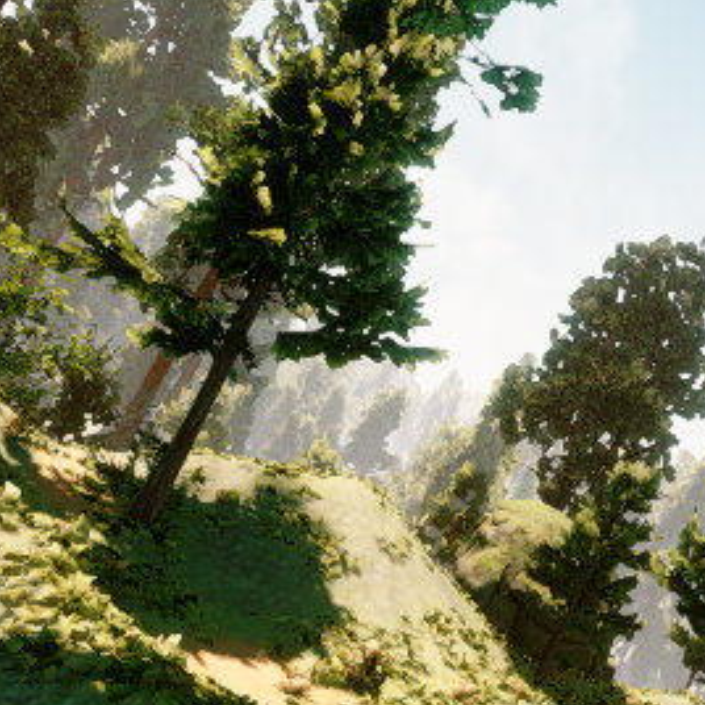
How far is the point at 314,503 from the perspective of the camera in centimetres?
1852

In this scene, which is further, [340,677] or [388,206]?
[388,206]

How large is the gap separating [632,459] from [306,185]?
30650mm

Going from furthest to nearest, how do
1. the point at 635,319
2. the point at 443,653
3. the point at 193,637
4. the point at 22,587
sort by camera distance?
the point at 635,319, the point at 443,653, the point at 193,637, the point at 22,587

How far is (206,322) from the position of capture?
18.5 meters

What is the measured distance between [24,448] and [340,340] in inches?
230

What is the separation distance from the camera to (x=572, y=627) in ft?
65.9

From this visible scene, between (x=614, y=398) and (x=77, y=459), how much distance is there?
26070 mm

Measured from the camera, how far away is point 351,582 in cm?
1687

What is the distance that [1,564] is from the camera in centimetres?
1237

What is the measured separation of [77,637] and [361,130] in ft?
30.2

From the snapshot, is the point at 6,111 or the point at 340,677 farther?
the point at 6,111

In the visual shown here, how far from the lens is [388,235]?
54.6 ft

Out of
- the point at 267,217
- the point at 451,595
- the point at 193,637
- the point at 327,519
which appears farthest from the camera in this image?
the point at 451,595

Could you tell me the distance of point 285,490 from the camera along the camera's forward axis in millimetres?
18502

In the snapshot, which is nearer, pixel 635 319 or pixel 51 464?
pixel 51 464

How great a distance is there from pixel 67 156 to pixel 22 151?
40.1m

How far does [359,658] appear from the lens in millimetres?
14935

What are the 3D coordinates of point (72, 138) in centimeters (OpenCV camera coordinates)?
(-2349, -1858, 8184)

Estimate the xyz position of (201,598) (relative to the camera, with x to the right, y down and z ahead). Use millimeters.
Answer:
(-2439, 4238, 14996)

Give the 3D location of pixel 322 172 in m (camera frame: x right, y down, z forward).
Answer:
(-0.38, -3.07, 15.09)

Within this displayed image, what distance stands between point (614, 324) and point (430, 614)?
27.4 m

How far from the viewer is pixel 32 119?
45082mm
